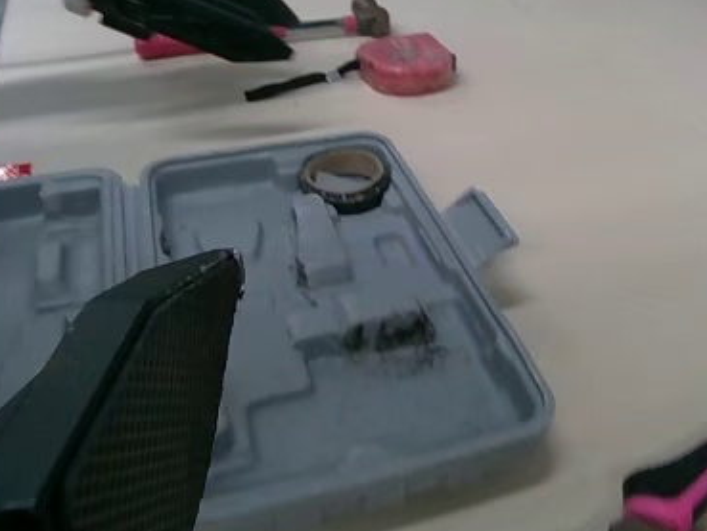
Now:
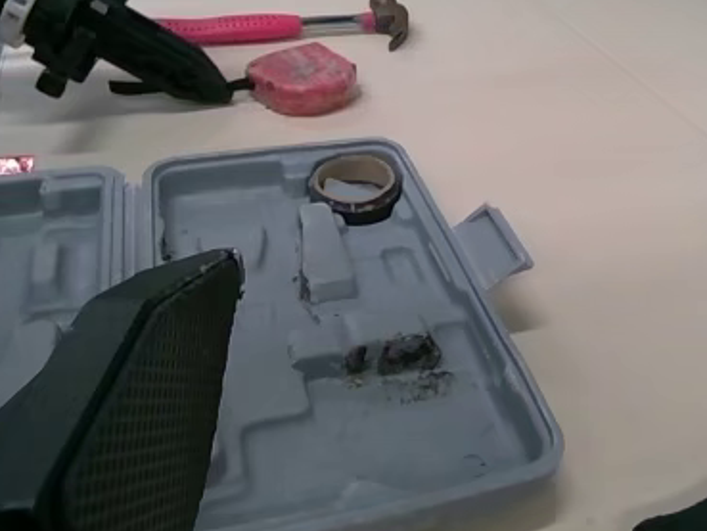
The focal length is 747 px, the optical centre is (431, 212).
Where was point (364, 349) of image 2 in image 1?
[362, 328]
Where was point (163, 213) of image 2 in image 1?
[162, 211]
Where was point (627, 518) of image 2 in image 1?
[618, 471]
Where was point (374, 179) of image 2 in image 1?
[363, 171]
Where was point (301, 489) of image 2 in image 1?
[307, 457]
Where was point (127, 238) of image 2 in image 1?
[128, 235]
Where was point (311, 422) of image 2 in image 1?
[313, 397]
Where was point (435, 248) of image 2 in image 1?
[426, 232]
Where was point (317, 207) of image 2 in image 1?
[309, 199]
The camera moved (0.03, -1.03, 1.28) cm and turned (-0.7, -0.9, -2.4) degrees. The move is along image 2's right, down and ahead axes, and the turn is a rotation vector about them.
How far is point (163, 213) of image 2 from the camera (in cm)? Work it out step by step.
In image 1: (162, 211)
Lens distortion: small
Without the rotation = (162, 211) rotated by (0.7, 0.9, 2.4) degrees = (176, 191)
Parallax in y = 191 - 213 = -22 px
Pixels from centre = 191 - 212 = -21 px
Depth = (focal length * move down - pixels from centre * move ahead) / parallax = (747 * (-1.03) - (-21) * 1.28) / (-22) = (-769.41 - (-26.88)) / (-22) = -742.53 / (-22) = 33.8 cm
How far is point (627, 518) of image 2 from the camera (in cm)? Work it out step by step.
In image 1: (618, 471)
Lens distortion: small
Without the rotation = (618, 471) rotated by (0.7, 0.9, 2.4) degrees = (619, 470)
Parallax in y = 470 - 518 = -48 px
Pixels from centre = 470 - 212 = 258 px
Depth = (focal length * move down - pixels from centre * move ahead) / parallax = (747 * (-1.03) - 258 * 1.28) / (-48) = (-769.41 - 330.24) / (-48) = -1099.65 / (-48) = 22.9 cm
